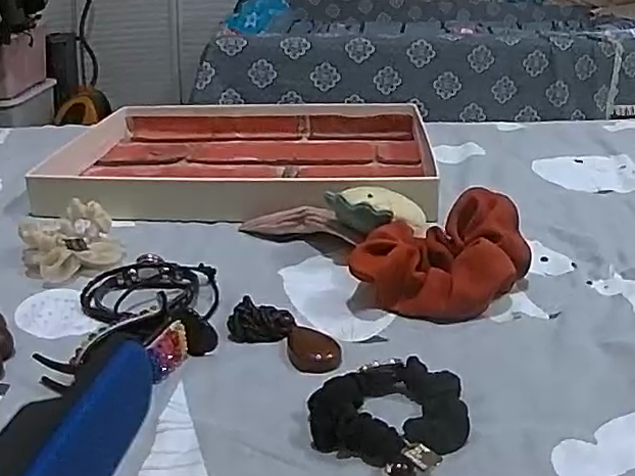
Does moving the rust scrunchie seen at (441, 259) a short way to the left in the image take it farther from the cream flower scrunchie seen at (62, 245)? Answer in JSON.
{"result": "no"}
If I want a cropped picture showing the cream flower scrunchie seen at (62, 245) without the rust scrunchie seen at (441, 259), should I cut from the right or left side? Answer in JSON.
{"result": "right"}
